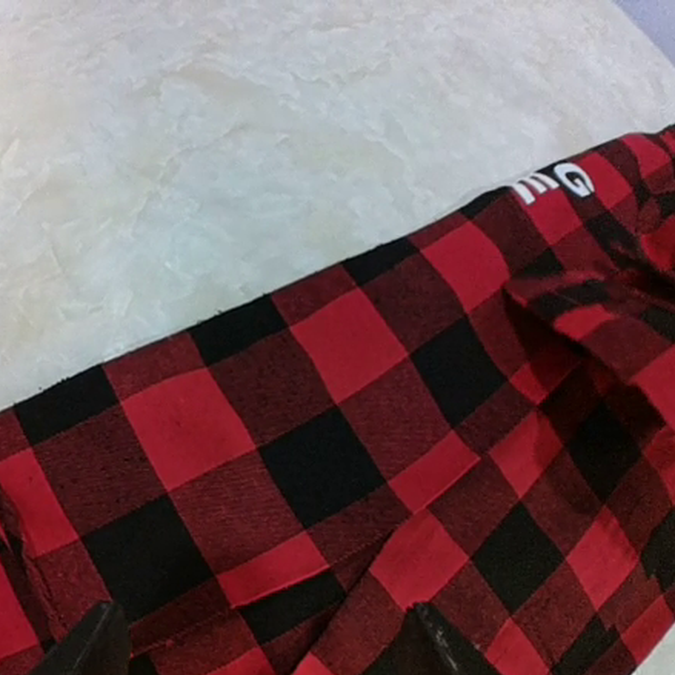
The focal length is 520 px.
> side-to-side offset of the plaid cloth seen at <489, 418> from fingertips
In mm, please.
Right: 103 millimetres
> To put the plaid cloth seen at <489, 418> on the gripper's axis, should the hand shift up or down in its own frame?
Down
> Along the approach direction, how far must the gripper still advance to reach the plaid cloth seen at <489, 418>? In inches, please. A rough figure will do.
5 inches
